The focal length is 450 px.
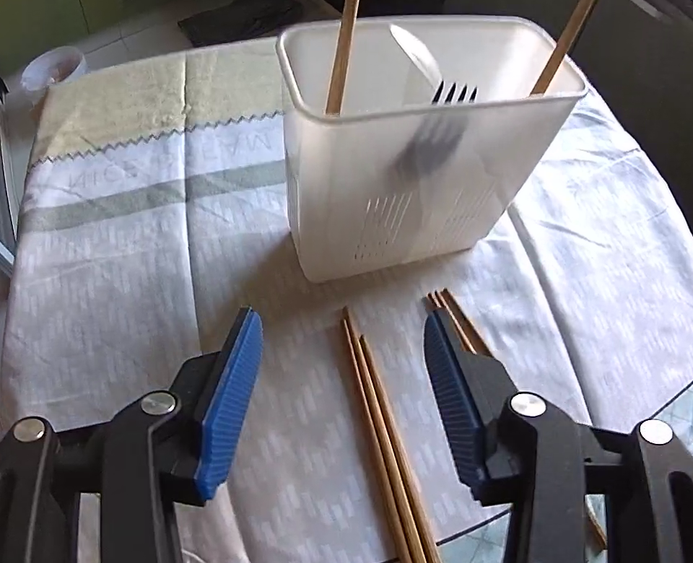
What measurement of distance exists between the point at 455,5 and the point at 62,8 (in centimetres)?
135.6

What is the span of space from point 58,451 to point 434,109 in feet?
0.54

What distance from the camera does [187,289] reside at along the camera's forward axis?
28.4 cm

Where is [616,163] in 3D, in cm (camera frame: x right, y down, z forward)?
(27.2, -10.8, 37.6)

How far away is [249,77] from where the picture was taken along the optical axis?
375 mm

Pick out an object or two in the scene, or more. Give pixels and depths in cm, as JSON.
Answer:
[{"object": "pale patterned cloth", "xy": [129, 245], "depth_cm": 29.2}, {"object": "white plastic utensil holder", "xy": [418, 172], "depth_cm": 20.1}, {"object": "dark fork", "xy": [436, 136], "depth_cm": 17.7}]

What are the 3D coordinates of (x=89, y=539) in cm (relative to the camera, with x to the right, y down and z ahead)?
(-15.4, 16.7, 20.7)

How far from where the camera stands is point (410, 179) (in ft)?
0.67

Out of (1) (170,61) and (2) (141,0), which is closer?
(1) (170,61)

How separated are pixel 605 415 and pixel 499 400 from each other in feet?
0.84

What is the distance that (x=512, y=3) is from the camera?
0.86 metres

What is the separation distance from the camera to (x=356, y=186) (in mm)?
197

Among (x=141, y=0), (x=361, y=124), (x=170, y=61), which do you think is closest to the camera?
(x=361, y=124)

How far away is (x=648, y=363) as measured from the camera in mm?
292

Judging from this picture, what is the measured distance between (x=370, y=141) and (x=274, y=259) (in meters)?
0.15

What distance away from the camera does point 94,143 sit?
12.85 inches

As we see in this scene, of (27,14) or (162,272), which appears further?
(27,14)

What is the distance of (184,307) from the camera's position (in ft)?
0.91
